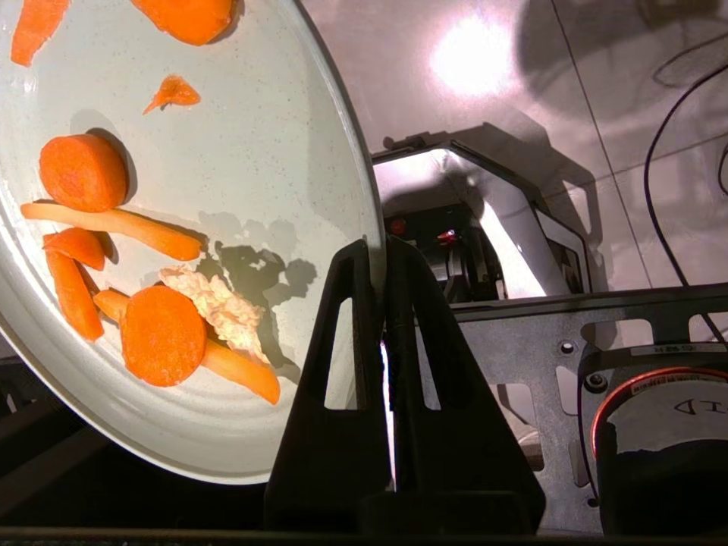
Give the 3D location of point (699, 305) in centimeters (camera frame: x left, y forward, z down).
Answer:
(-18.9, 28.5, 1.9)

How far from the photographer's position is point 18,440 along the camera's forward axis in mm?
361

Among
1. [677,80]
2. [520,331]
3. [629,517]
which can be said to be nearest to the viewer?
[629,517]

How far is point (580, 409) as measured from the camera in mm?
305

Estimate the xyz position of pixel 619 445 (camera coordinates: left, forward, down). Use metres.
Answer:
(-0.126, 0.248, 0.086)

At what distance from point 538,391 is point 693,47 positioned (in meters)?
0.78

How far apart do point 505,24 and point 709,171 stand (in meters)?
0.45

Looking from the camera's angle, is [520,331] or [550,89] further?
[550,89]

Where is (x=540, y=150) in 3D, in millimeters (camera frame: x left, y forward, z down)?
(-338, 963, -235)

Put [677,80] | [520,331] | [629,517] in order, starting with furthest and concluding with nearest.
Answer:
[677,80]
[520,331]
[629,517]

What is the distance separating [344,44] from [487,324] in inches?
33.03

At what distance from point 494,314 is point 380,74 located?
79.1 cm

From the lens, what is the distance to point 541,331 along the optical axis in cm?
32.4

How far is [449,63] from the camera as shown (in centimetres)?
94.6

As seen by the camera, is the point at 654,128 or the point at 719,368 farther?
the point at 654,128

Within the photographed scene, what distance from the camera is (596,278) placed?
3.401ft

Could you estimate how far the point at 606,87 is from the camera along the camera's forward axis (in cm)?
88.3

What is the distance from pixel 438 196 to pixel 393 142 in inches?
9.65

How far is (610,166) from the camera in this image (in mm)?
941

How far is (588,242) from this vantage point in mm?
1015

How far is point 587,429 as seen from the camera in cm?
30.4

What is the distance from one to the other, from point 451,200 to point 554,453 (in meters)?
0.57

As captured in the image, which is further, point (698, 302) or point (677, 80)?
point (677, 80)
